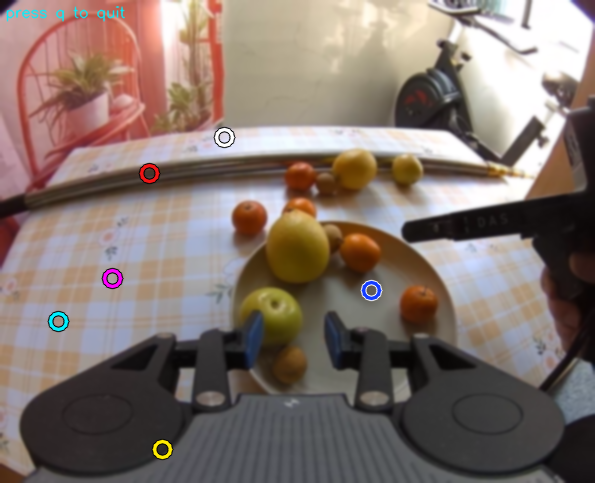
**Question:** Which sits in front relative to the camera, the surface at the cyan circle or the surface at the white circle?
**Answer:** The surface at the cyan circle

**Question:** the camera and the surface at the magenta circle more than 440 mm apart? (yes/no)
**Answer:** No

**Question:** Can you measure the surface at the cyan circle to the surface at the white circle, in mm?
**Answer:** Around 396 mm

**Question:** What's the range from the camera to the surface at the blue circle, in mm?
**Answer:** Around 260 mm

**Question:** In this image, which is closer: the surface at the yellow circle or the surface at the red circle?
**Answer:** The surface at the yellow circle

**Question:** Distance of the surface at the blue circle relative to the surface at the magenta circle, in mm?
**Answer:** Around 266 mm

